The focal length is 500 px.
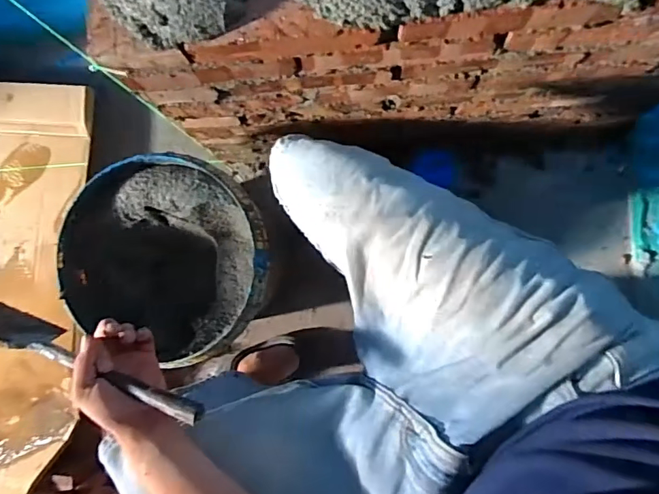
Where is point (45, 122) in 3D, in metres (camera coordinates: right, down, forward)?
(-0.626, -0.274, 1.047)

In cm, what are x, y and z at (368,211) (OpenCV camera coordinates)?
(3.9, -3.6, 51.4)

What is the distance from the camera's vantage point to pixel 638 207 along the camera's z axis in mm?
984

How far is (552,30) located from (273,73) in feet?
1.031

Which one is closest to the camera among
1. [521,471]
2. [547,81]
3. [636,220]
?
[521,471]

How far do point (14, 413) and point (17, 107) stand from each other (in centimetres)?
67.2

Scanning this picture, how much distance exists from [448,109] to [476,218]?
1.147ft

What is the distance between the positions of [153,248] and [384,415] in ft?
1.741

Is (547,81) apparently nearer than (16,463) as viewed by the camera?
Yes

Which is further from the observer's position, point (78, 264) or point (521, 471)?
point (78, 264)

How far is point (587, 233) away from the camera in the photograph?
3.241ft

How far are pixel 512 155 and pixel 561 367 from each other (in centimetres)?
68.9

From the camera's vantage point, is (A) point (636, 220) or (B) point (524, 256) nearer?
(B) point (524, 256)

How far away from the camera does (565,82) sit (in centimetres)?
71.8

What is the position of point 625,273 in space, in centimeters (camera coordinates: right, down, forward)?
(56.1, 5.0, 99.2)

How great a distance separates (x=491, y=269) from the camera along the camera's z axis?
1.581 ft

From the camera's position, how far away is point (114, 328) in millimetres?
533

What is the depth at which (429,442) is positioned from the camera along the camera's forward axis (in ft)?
1.527

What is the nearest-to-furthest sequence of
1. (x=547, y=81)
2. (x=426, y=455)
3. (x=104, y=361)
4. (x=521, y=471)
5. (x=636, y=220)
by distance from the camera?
1. (x=521, y=471)
2. (x=426, y=455)
3. (x=104, y=361)
4. (x=547, y=81)
5. (x=636, y=220)

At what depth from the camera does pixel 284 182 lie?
59.9cm

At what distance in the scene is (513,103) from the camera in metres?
0.802

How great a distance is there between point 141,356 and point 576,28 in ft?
1.938

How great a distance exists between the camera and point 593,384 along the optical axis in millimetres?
449
